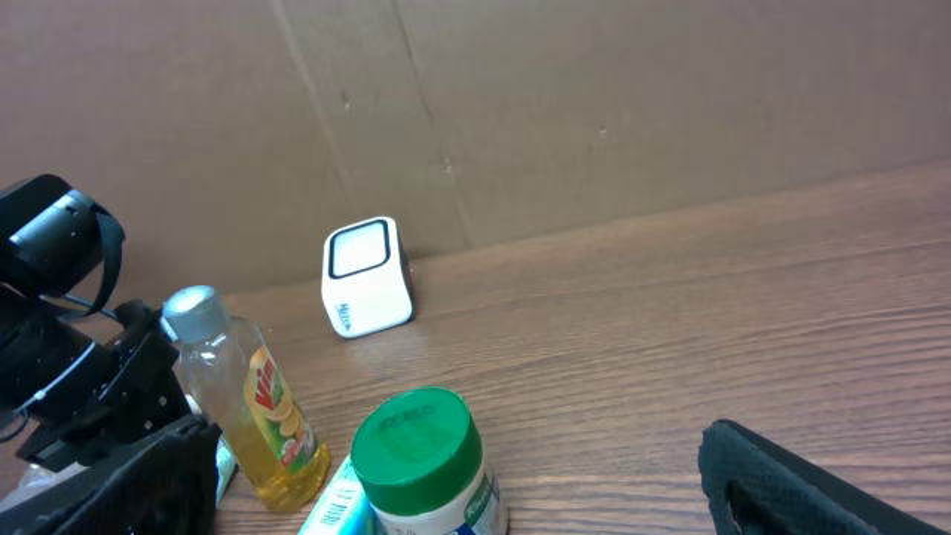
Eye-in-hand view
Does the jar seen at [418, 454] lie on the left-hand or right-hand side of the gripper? Left.
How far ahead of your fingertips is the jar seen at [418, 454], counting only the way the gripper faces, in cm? Approximately 10.5 cm.
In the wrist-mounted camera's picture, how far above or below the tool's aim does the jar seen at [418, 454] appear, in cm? 11.1 cm down.
